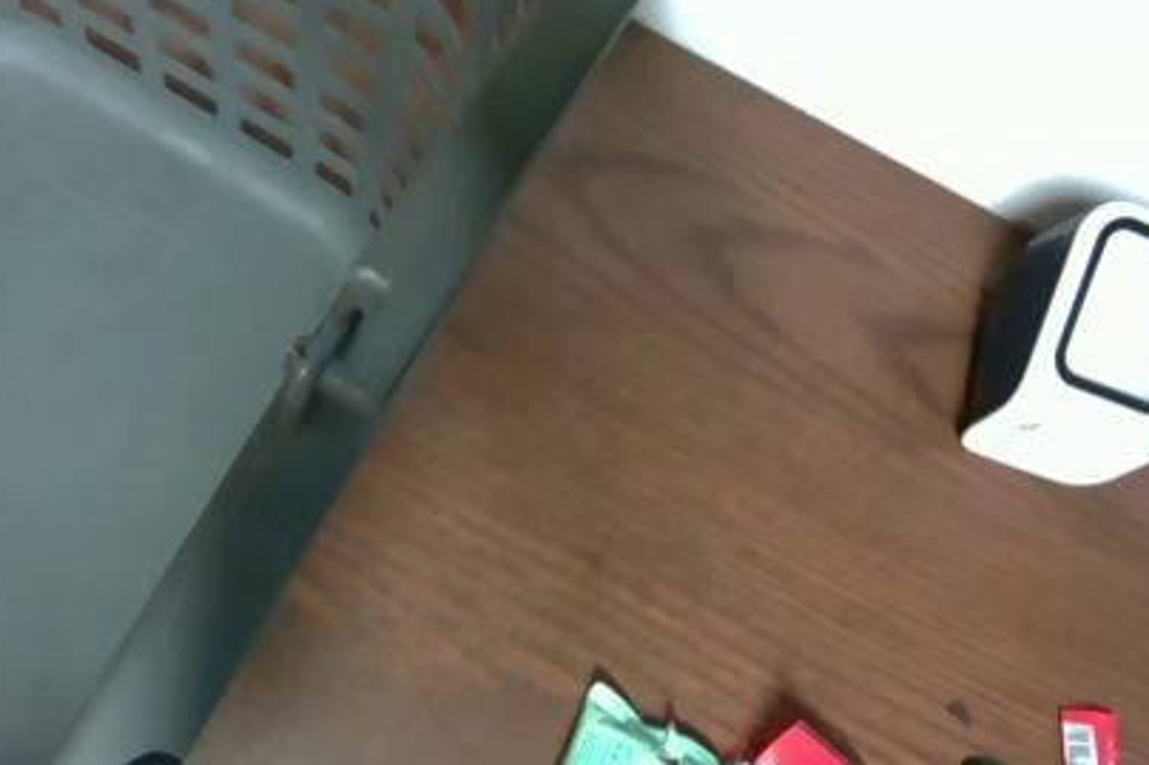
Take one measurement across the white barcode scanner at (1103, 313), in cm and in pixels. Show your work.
Actual size ~ 13.9 cm
Edge pixels: (1043, 475), (1143, 208)
Size in the image = sqrt((1143 - 1043)**2 + (475 - 208)**2) = 285 px
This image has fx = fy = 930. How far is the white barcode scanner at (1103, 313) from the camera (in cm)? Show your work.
Depth = focal length * actual size / size in the image = 930 * 13.9 / 285 = 45.4 cm
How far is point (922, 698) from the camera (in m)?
0.466
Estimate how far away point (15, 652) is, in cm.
35.6
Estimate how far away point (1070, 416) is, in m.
0.451
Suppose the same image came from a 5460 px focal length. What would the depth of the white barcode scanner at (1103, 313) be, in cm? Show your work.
Depth = focal length * actual size / size in the image = 5460 * 13.9 / 285 = 266.3 cm
